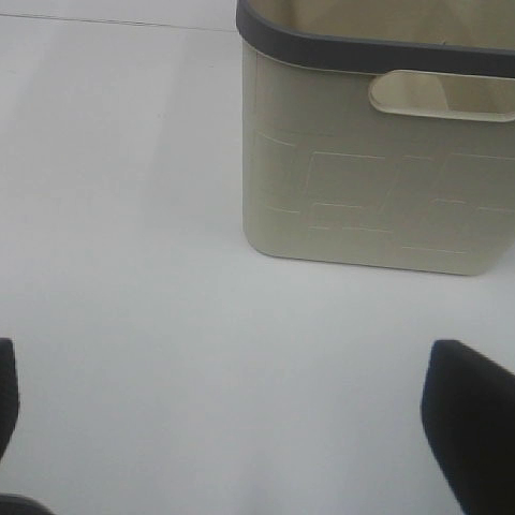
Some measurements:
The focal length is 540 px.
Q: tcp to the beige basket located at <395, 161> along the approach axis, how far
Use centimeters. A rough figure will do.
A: approx. 24 centimeters
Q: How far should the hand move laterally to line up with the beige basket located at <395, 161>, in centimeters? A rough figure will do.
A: 12 centimeters to the right
